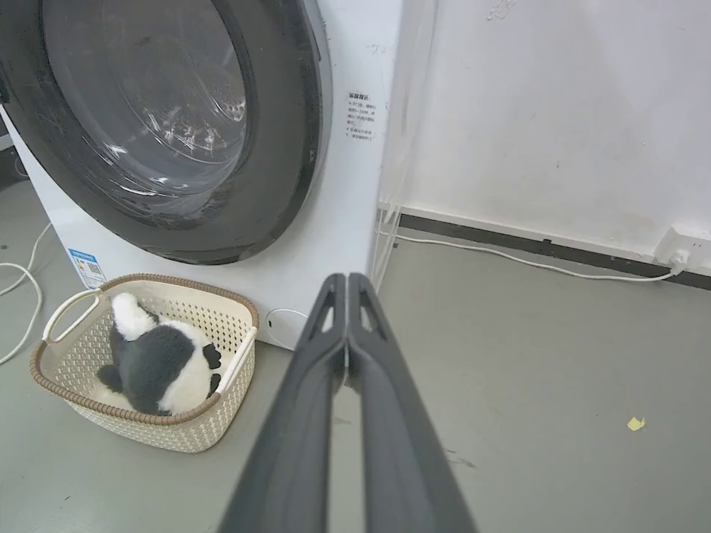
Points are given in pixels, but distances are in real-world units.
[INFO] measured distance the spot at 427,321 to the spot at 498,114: 49.5 cm
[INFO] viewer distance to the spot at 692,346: 79.7 cm
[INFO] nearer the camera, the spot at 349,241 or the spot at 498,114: the spot at 349,241
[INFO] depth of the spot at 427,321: 80.8 cm
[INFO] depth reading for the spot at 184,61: 43.7 cm
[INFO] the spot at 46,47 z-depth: 43.5 cm
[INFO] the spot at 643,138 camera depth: 78.9 cm
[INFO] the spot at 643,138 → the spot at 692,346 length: 46.6 cm
